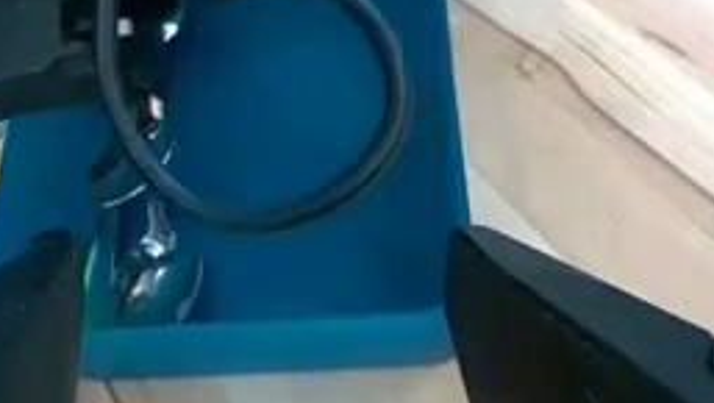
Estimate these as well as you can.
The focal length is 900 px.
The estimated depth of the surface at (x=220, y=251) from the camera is 38.8 centimeters.
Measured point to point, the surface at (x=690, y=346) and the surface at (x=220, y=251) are 31.6 centimeters apart.
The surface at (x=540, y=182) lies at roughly 37.5 centimeters from the camera.
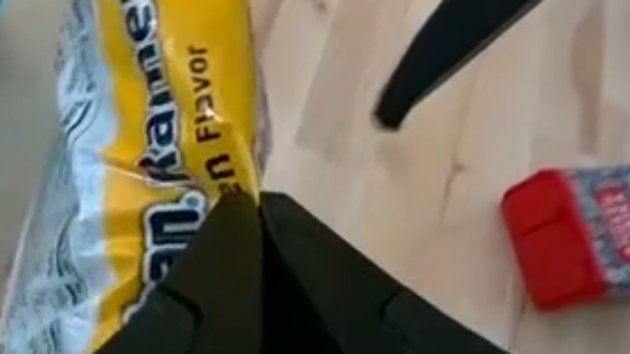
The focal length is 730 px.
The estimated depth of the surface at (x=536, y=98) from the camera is 46.9 centimeters.
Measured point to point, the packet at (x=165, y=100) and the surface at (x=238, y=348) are 5.2 centimeters apart.
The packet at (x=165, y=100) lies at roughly 10.7 centimeters from the camera.
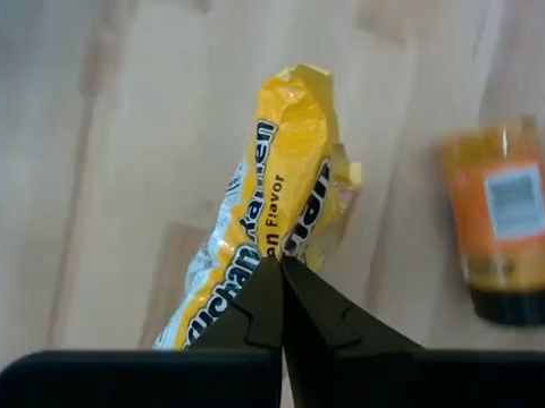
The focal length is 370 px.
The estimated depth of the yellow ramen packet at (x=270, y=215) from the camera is 10.9 centimeters.
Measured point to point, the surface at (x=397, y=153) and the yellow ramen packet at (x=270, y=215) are 15.0 centimeters apart.
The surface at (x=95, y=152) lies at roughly 21.3 centimeters from the camera.
